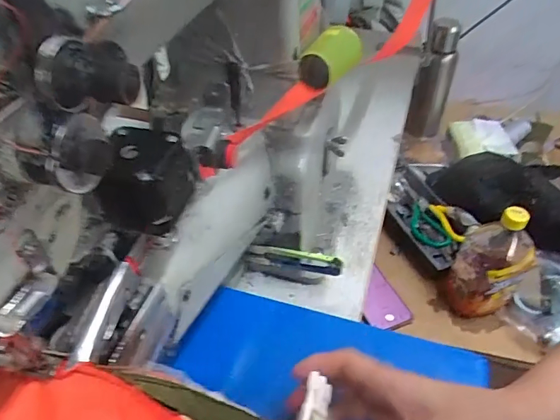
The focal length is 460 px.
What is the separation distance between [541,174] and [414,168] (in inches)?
9.44

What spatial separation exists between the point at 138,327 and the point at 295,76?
23.8 cm

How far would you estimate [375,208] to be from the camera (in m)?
0.592

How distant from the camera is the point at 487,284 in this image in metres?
0.678

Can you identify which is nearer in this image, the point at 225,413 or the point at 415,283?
the point at 225,413

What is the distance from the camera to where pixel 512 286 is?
27.61 inches

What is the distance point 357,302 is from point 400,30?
0.329m

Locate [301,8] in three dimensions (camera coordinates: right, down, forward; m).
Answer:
(0.018, -0.171, 0.387)

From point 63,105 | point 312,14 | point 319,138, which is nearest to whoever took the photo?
point 63,105

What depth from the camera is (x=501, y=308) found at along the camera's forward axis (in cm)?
74.9

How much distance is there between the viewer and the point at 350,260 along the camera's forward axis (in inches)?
20.68

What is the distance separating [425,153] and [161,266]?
86.1cm

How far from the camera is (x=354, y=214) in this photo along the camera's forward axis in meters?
0.578

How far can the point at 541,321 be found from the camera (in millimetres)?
691

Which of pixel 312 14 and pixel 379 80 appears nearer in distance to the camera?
pixel 312 14

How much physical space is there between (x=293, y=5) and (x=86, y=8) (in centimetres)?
24.6

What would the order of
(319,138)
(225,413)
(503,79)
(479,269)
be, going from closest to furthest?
(225,413)
(319,138)
(479,269)
(503,79)

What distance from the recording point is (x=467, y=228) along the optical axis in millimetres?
788

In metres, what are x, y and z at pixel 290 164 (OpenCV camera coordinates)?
(0.009, -0.042, 0.418)

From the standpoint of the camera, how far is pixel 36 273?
191 millimetres

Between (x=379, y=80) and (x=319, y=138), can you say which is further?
(x=379, y=80)

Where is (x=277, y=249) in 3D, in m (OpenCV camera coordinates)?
(-0.003, 0.042, 0.484)

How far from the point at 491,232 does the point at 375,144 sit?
241 millimetres
